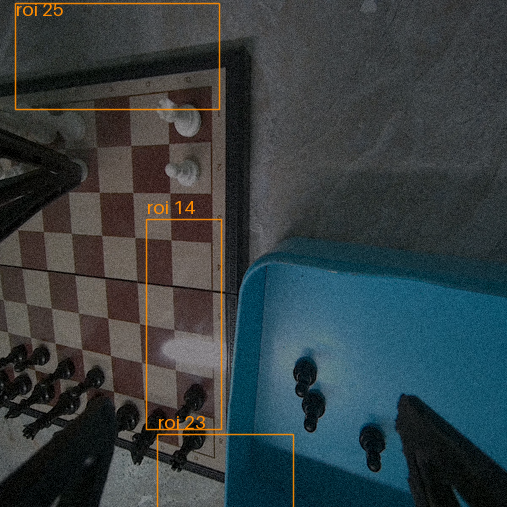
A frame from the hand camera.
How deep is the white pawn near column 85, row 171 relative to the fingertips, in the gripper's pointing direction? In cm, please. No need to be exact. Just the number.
16
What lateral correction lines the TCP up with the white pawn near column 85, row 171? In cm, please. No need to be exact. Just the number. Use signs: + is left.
+13
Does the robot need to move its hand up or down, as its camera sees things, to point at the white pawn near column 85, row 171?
up
